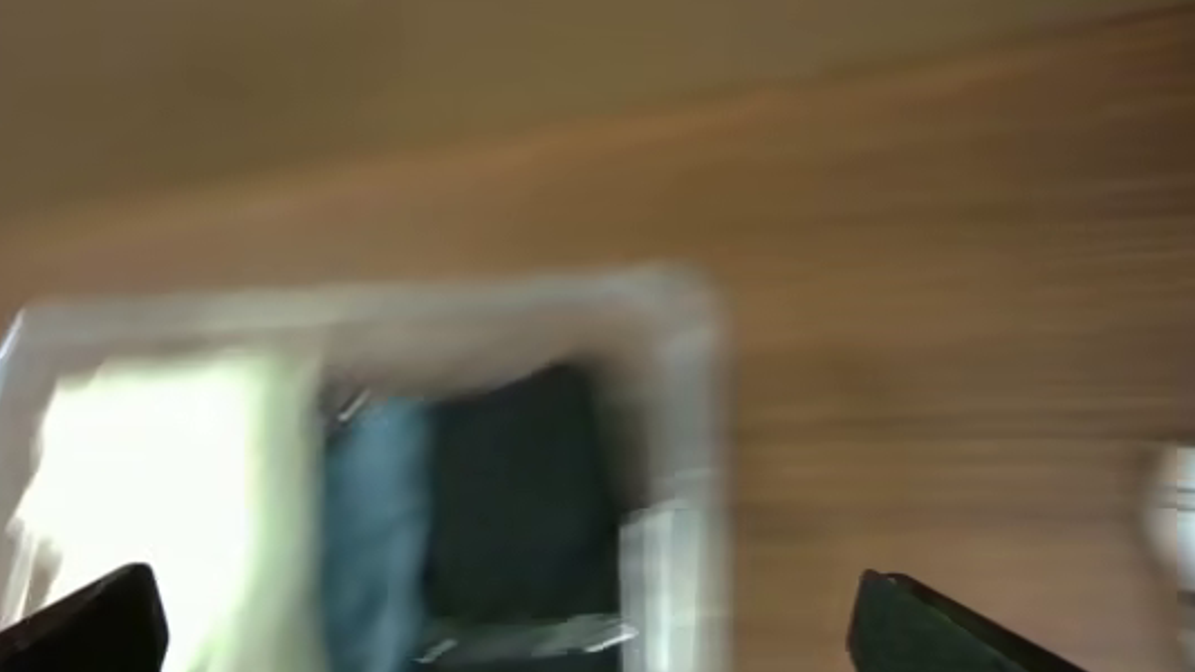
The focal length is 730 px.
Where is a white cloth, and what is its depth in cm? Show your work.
Pixel: (175, 484)
Endpoints: (26, 552), (315, 543)
Size in the image = √((315 - 26)² + (552 - 543)²) = 289 px
Real size ≈ 15.4 cm
Distance = focal length × real size / size in the image = 730 × 15.4 / 289 = 38.9 cm
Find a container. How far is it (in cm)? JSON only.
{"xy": [420, 339], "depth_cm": 42.4}
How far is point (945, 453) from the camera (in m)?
0.378
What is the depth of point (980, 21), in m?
0.420
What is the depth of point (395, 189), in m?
0.540
